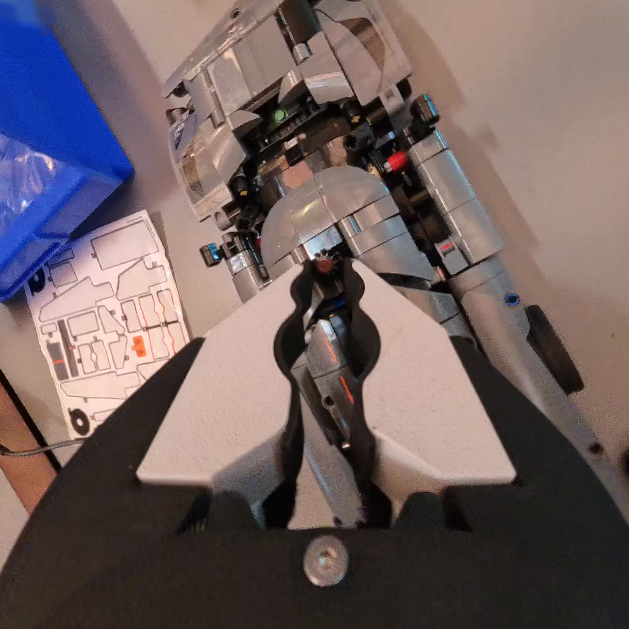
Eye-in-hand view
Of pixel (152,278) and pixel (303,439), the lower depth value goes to pixel (303,439).
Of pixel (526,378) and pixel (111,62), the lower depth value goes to pixel (526,378).
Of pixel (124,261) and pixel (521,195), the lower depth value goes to pixel (521,195).
